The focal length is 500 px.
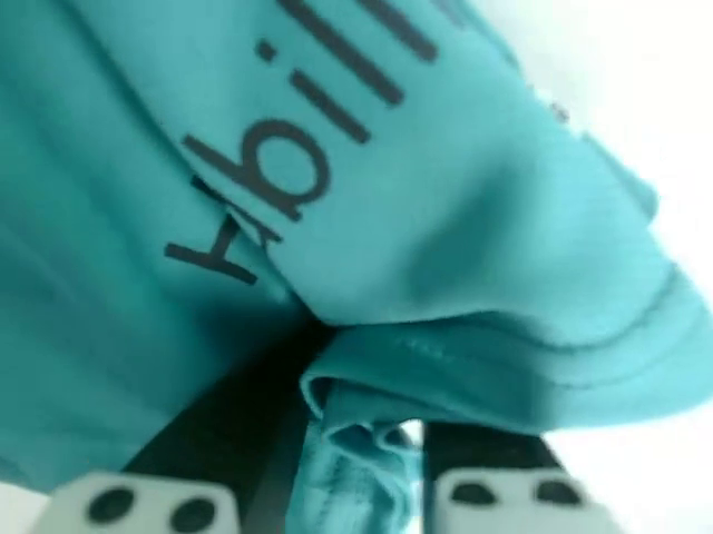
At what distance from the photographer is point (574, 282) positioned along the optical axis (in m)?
0.078

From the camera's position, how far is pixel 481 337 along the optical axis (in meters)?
0.092

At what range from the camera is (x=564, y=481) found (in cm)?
7.8

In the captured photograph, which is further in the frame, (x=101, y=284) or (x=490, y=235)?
(x=101, y=284)

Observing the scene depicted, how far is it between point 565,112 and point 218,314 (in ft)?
0.250

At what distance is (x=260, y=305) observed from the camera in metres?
0.102

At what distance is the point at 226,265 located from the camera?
0.319ft

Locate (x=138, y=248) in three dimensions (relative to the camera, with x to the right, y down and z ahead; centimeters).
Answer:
(-4.4, -0.4, 9.6)

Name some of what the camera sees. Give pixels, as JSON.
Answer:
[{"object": "teal shirt", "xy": [335, 167]}, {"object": "bunched teal hem", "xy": [354, 461]}]

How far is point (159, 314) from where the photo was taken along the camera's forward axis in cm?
10.3

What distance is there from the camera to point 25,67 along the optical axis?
7.9cm

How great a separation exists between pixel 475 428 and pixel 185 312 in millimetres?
61

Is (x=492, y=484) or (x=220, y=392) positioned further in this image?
(x=220, y=392)

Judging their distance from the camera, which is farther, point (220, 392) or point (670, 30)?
point (220, 392)

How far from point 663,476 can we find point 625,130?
0.103 metres

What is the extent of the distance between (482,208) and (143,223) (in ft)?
0.201

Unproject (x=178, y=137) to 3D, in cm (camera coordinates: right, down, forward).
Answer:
(-3.0, -2.1, 8.1)

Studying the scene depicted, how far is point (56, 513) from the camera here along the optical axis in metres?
0.069
